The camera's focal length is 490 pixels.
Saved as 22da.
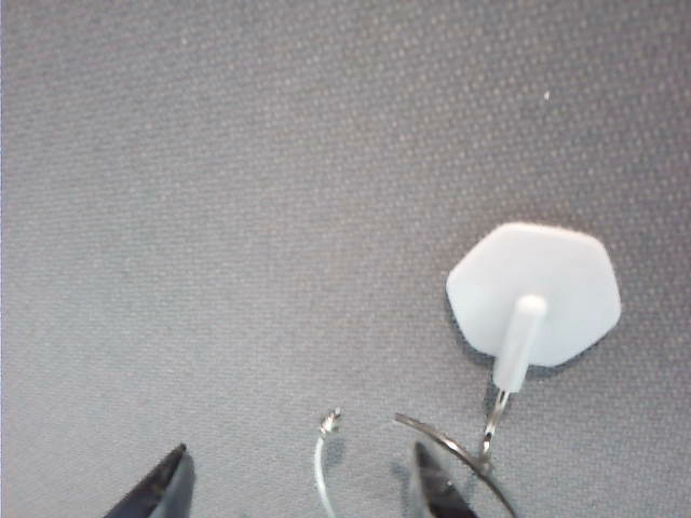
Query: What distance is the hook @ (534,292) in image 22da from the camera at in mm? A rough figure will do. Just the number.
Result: 91
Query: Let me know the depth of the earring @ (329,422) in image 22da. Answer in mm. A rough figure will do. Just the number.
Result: 124
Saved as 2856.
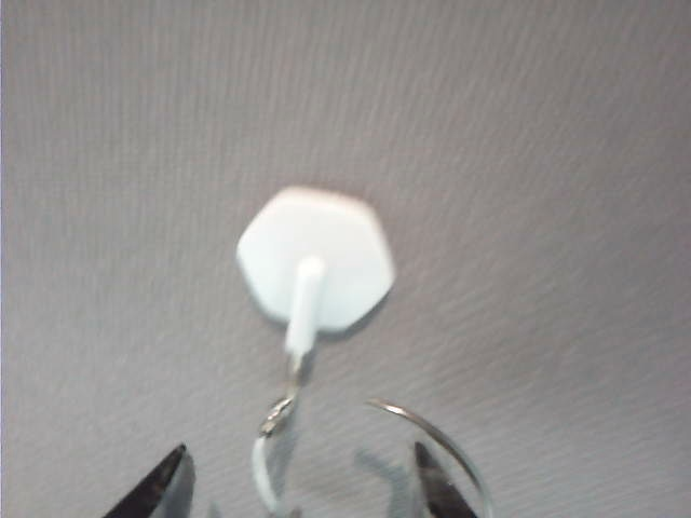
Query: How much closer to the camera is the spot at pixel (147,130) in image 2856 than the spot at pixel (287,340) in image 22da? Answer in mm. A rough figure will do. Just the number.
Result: 22
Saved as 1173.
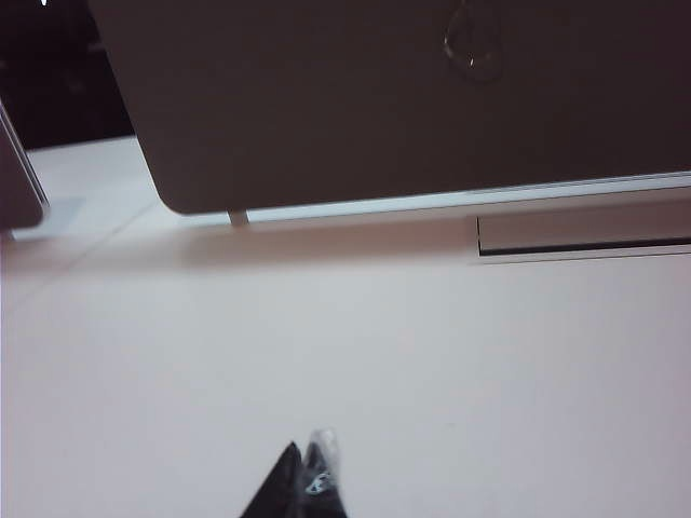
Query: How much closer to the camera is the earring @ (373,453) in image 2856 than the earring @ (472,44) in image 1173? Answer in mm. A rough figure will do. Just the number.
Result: 384
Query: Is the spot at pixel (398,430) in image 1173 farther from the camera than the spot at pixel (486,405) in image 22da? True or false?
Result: true
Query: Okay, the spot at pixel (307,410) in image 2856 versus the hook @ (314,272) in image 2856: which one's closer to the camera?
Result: hook @ (314,272) in image 2856
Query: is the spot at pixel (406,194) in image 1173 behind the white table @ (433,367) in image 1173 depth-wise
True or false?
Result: true
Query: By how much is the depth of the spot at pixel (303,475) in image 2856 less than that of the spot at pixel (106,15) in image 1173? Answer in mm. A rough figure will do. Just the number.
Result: 434
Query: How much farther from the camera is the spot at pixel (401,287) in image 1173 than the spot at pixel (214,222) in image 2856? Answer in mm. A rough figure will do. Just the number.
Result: 356
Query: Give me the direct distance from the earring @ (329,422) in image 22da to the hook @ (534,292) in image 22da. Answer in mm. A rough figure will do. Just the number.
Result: 62
